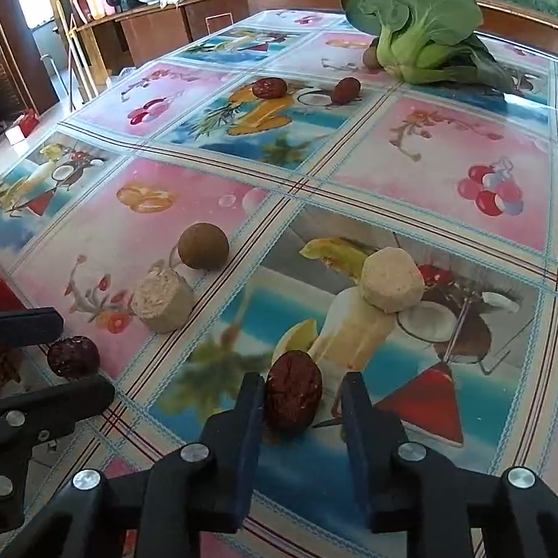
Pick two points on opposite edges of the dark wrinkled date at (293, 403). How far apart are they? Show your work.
Actual size ≈ 2.9 cm
Opposite edges: (293, 350), (293, 434)
Size in pixels = 434 - 350 = 84 px
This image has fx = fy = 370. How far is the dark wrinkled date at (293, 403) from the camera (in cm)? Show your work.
Depth = focal length * actual size / size in pixels = 370 * 2.9 / 84 = 12.8 cm
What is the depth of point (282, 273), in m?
0.16
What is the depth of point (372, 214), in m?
0.18
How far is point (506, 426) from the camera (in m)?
0.11
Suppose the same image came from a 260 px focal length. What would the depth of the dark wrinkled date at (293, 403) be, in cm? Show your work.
Depth = focal length * actual size / size in pixels = 260 * 2.9 / 84 = 9.0 cm
